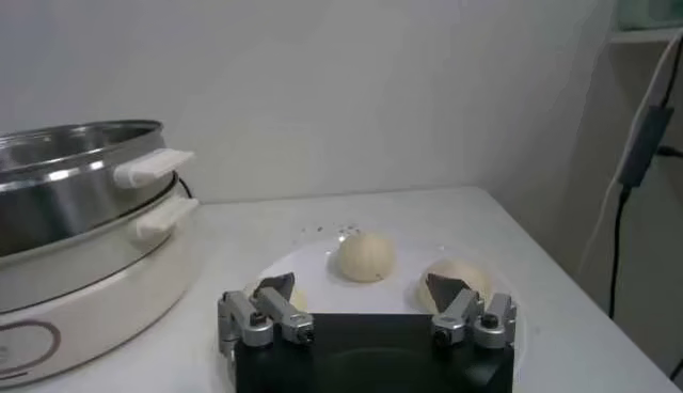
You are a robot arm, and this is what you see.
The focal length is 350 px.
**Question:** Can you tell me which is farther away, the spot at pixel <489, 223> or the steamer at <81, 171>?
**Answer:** the spot at pixel <489, 223>

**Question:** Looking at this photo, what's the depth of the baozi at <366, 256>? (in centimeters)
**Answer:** 46 cm

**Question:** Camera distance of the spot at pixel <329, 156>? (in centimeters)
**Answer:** 72 cm

